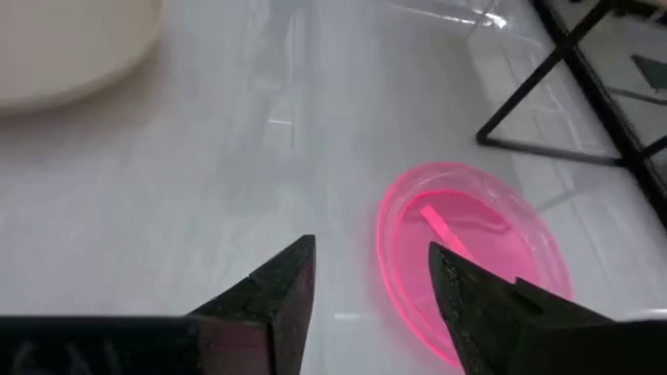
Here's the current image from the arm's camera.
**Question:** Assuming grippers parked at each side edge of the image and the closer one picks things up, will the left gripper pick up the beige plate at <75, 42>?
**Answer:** Yes

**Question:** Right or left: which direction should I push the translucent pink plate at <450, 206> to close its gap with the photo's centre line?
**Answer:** Left

